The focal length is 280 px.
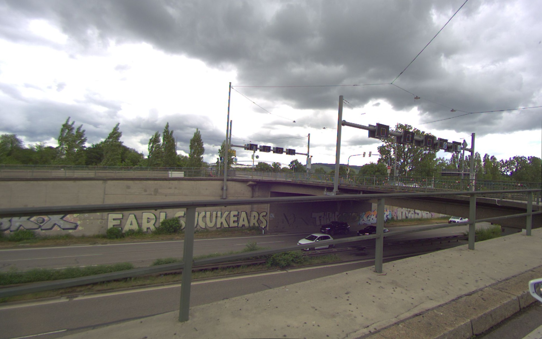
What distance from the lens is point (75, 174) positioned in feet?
108

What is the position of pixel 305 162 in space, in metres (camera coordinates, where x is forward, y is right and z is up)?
(63.62, 7.46, 1.89)

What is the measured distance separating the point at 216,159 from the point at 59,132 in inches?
845

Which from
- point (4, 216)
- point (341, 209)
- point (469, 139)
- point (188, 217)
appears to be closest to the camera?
point (4, 216)

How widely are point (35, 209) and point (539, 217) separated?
3804 cm

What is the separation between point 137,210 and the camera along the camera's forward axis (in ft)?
99.8

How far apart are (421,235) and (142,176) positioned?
36758 millimetres

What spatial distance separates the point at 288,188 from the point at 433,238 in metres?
18.3

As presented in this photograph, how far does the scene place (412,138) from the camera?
32.0m

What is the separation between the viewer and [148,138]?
1626 inches

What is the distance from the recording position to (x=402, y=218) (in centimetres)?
5390

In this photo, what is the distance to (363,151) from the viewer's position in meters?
58.1

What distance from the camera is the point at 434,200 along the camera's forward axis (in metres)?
19.3

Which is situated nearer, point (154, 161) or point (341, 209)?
point (154, 161)

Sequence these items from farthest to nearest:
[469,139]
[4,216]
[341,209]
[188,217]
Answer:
[341,209], [469,139], [188,217], [4,216]

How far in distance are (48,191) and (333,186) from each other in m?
27.0

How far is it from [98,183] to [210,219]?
12647 millimetres

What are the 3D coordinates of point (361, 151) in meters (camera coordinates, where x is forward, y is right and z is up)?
(58.13, 18.44, 4.02)

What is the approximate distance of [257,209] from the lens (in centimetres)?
3789

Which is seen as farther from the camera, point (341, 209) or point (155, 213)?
point (341, 209)

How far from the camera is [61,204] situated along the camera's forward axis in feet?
88.8

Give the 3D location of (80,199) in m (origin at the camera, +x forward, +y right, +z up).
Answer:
(27.81, -19.30, -2.65)

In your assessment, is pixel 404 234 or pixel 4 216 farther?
pixel 404 234
